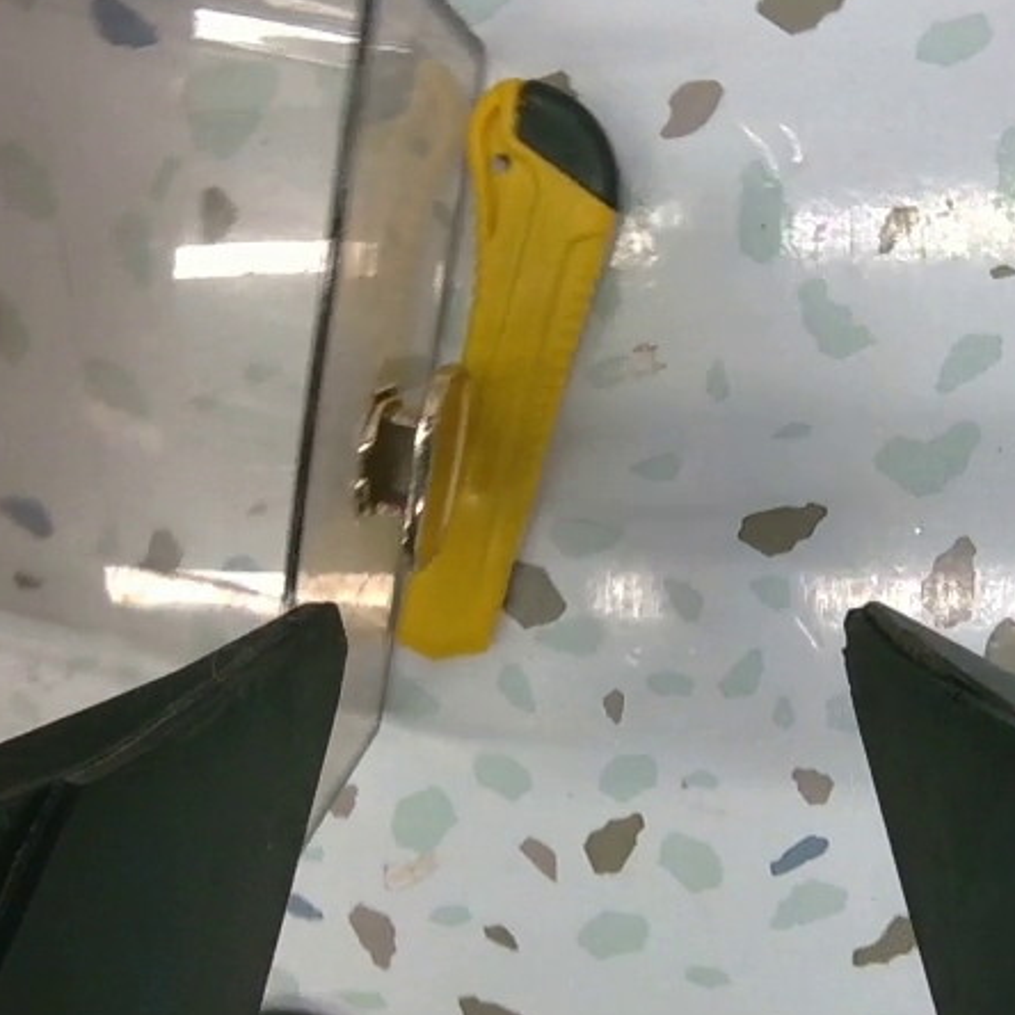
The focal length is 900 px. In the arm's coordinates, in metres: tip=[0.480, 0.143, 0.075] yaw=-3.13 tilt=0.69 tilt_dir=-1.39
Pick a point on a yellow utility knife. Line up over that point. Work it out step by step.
Yellow utility knife: pixel (540, 156)
Where the gripper would land: (624, 539)
Offset right in the picture ≈ -0.015 m
Offset up in the picture ≈ 0.080 m
Picture right, in the arm's axes = (cos(yaw), sin(yaw)) = (cos(-3.13), sin(-3.13)) = (-1.000, -0.012)
Picture up, in the arm's axes = (-sin(yaw), cos(yaw)) = (0.012, -1.000)
Move = offset right × picture right + offset up × picture up = -0.015 × (-1.000, -0.012) + 0.080 × (0.012, -1.000) = (0.016, -0.080) m
New position = tip + move = (0.480, 0.143) + (0.016, -0.080) = (0.496, 0.063) m
Distance to move = √(0.016² + (-0.080)²) = 0.082 m
Lined up to begin with (within 0.02 m)? 0.082 ≥ 0.02, so no
